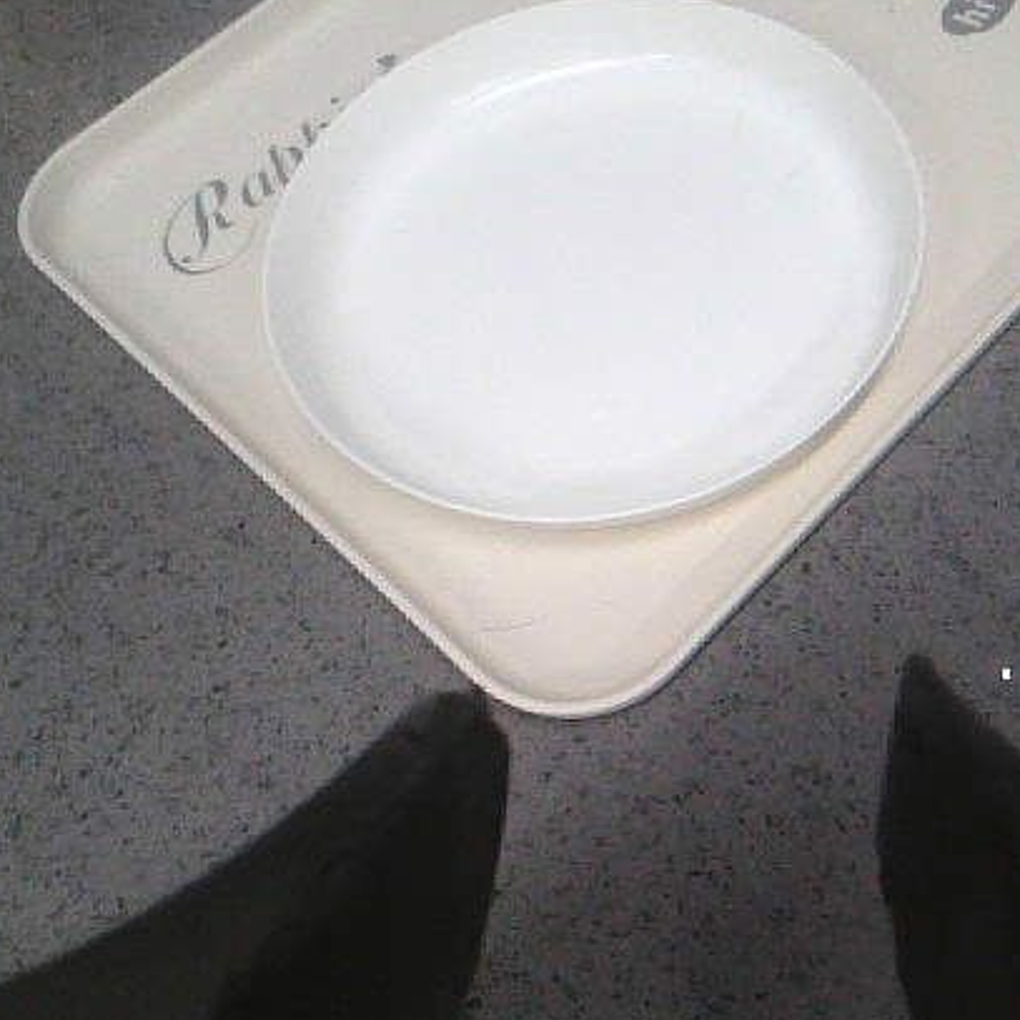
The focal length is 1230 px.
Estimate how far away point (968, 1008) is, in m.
0.094
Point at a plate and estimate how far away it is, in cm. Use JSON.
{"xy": [595, 259], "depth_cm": 35.9}
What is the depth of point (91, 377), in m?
0.360
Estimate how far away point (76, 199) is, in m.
0.390
